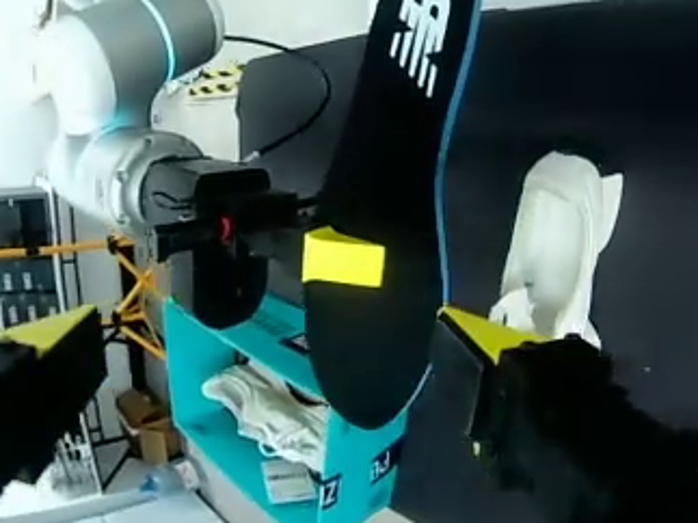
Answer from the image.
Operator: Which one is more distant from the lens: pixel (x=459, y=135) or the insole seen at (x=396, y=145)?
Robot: Pixel (x=459, y=135).
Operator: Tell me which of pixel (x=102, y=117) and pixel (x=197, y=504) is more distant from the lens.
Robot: Pixel (x=197, y=504).
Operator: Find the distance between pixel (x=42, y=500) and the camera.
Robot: 250cm.
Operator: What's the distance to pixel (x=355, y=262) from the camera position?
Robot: 23cm.
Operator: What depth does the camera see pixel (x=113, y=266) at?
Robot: 303cm.
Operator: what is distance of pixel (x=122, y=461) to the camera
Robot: 305cm.
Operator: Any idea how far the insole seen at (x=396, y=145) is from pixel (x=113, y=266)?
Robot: 331cm.
